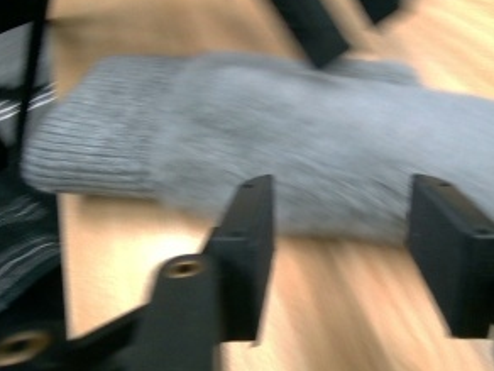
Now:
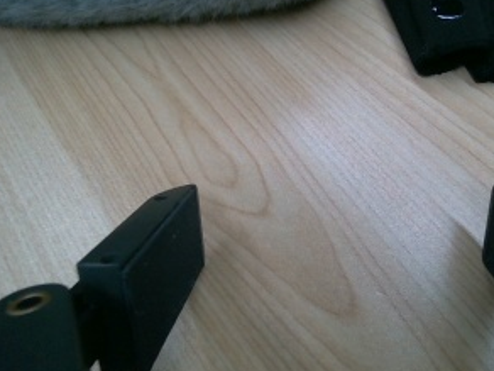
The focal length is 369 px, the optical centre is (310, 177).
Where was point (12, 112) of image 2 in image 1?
hidden
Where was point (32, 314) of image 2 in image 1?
on the gripper
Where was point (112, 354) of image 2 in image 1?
on the gripper
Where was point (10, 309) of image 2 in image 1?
on the gripper
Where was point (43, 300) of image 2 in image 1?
on the gripper
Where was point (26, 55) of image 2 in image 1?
hidden
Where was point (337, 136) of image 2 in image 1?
out of view
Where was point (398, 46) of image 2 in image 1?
out of view
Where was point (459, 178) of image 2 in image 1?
out of view
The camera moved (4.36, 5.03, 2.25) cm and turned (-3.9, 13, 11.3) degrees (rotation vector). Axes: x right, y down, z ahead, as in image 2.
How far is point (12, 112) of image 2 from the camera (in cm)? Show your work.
In image 1: hidden, so can't triangulate
Estimated depth ≈ 12.5 cm
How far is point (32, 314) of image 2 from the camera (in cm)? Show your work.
In image 1: it moves with the camera, so can't triangulate
Estimated depth ≈ 5.1 cm
